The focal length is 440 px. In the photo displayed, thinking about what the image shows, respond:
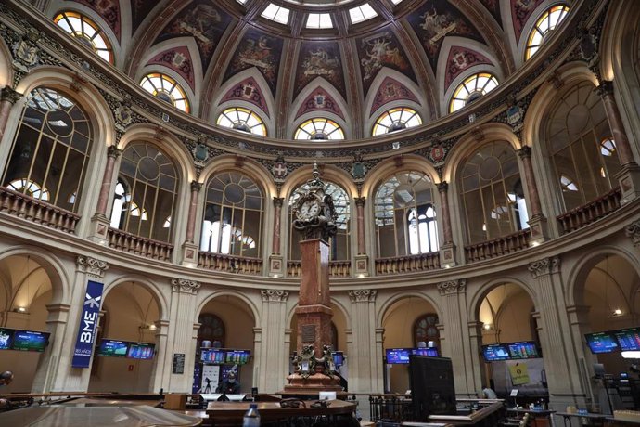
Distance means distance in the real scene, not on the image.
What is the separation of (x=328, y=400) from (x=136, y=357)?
11442mm

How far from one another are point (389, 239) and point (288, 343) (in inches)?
273

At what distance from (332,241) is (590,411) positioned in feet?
39.6

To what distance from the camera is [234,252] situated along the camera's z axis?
64.4 ft

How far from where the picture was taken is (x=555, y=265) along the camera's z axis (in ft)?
46.3

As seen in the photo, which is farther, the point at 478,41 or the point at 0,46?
the point at 478,41

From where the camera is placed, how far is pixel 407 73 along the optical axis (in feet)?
69.3

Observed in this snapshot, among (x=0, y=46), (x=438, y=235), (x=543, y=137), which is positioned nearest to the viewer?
(x=0, y=46)

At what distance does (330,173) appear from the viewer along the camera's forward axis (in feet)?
68.1

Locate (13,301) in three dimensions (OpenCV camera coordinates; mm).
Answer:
(-11584, 3312, 16594)

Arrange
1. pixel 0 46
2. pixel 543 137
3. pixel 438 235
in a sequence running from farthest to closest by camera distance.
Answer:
1. pixel 438 235
2. pixel 543 137
3. pixel 0 46

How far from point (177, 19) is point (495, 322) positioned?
19.4 m

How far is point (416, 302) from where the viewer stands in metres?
21.0

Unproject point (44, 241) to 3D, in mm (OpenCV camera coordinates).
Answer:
(-8191, 843, 13078)

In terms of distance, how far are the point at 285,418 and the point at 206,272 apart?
13.0 metres

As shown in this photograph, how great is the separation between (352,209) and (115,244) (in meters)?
9.91

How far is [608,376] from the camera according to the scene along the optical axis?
12.2 m

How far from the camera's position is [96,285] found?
47.2 ft

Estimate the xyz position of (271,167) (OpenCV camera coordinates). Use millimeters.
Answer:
(-2273, -2143, 20500)

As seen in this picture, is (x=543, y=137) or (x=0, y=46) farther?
(x=543, y=137)

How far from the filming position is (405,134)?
19875mm

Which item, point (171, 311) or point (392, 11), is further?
point (392, 11)

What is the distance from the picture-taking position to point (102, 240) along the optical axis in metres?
14.9
